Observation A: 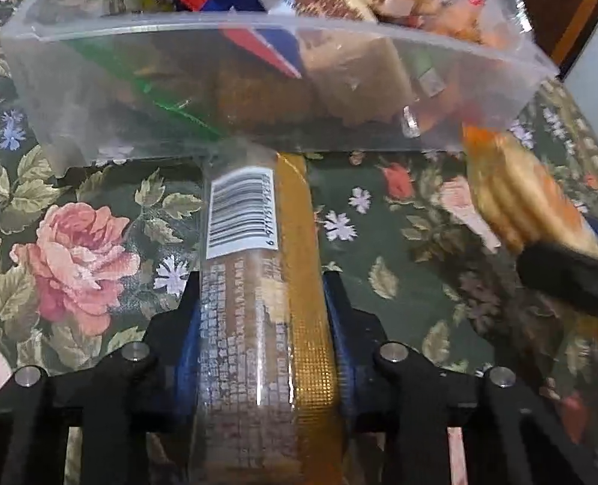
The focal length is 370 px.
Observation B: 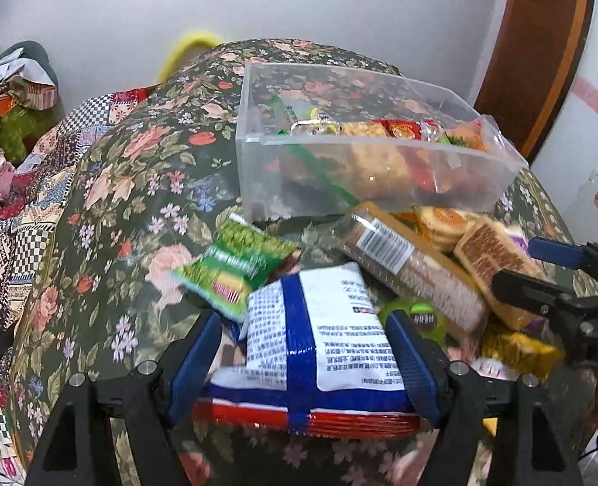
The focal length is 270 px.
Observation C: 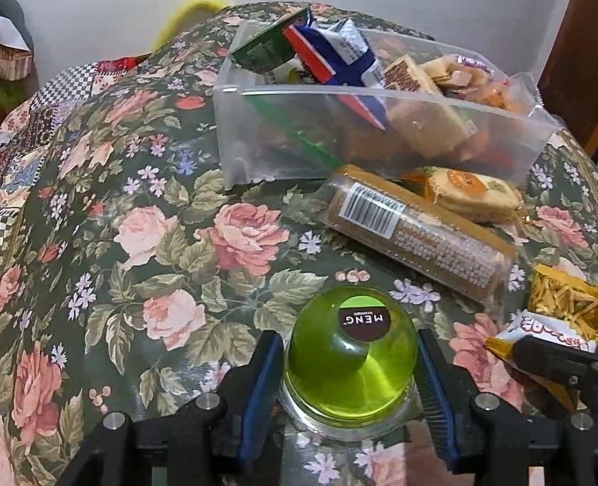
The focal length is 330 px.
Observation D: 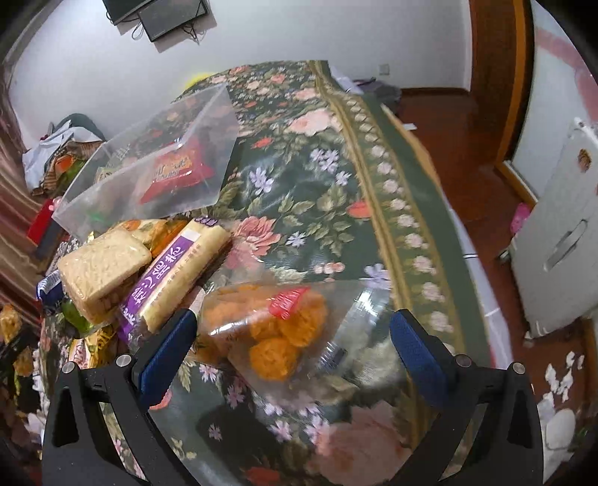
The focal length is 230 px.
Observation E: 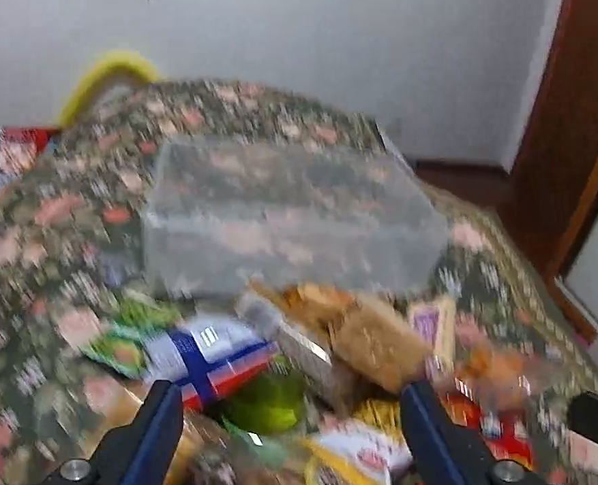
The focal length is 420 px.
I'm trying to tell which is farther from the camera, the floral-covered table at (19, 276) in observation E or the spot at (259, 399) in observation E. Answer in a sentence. Given the floral-covered table at (19, 276) in observation E and the spot at (259, 399) in observation E, the farther one from the lens is the floral-covered table at (19, 276) in observation E.
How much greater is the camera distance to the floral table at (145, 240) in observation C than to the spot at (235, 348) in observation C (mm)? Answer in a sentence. From the camera, the floral table at (145, 240) in observation C is more distant than the spot at (235, 348) in observation C by 44 mm.
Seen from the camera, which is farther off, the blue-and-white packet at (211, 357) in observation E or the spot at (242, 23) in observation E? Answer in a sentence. Seen from the camera, of the blue-and-white packet at (211, 357) in observation E and the spot at (242, 23) in observation E the further one is the spot at (242, 23) in observation E.
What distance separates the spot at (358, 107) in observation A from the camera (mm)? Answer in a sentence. The spot at (358, 107) in observation A appears at a camera distance of 149 mm.
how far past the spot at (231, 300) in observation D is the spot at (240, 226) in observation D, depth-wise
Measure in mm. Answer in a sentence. Relative to the spot at (231, 300) in observation D, the spot at (240, 226) in observation D is further back by 77 mm.
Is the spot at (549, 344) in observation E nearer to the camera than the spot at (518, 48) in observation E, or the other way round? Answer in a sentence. Looking at the spot at (518, 48) in observation E and the spot at (549, 344) in observation E, the camera sits closer to the spot at (549, 344) in observation E.
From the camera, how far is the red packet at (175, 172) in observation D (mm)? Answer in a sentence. The z-distance from the camera to the red packet at (175, 172) in observation D is 163 mm.
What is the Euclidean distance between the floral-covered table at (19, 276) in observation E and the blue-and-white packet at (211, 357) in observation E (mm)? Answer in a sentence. Taking depth into account, the floral-covered table at (19, 276) in observation E and the blue-and-white packet at (211, 357) in observation E are 237 mm apart.
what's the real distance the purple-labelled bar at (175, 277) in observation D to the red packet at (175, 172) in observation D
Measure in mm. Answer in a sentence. The distance separating the purple-labelled bar at (175, 277) in observation D and the red packet at (175, 172) in observation D is roughly 84 mm.
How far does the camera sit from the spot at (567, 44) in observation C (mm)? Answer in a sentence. The depth of the spot at (567, 44) in observation C is 1264 mm.
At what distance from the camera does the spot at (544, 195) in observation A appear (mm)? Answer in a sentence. Seen from the camera, the spot at (544, 195) in observation A lies at a depth of 104 mm.
